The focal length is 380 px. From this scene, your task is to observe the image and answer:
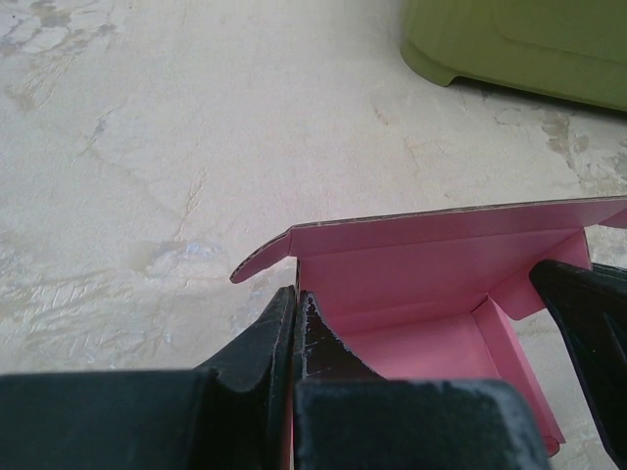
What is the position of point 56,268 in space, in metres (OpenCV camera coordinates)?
(-0.156, 0.018, 0.224)

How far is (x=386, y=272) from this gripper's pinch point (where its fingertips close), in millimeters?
38

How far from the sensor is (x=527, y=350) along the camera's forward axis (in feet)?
0.76

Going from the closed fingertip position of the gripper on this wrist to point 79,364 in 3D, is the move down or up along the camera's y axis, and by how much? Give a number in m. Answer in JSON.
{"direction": "down", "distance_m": 0.042}

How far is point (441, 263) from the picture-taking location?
16.1cm

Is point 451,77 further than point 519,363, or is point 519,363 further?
point 451,77

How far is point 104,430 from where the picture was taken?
0.03 m

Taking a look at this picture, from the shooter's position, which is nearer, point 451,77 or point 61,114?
point 61,114

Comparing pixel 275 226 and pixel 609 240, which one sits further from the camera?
pixel 609 240

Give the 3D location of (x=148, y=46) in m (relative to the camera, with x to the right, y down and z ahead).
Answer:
(-0.154, -0.172, 0.339)

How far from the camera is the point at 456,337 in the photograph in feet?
0.75

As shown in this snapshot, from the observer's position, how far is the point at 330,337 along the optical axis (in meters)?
0.10

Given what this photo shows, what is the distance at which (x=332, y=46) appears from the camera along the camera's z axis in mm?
371

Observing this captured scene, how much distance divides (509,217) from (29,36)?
16.06 inches

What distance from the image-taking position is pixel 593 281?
14.3cm

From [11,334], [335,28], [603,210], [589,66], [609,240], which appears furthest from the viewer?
[335,28]

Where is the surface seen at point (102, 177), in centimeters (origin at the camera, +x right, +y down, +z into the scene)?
(-15.0, -4.2, 26.1)

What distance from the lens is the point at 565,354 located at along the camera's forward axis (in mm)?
233

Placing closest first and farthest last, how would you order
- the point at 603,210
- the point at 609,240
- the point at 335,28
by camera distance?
the point at 603,210 → the point at 609,240 → the point at 335,28

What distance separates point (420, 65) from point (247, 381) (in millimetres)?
359

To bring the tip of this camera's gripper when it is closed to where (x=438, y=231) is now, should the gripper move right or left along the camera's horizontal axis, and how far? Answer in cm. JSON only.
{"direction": "right", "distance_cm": 5.1}

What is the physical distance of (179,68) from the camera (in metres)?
0.33

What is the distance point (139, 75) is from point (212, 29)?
0.09 metres

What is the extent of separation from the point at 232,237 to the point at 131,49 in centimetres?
21.7

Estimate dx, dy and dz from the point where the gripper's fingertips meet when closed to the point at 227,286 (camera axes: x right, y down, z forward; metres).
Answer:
(-0.048, 0.005, 0.083)

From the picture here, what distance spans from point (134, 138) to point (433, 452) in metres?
0.31

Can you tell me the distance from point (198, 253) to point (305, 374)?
183mm
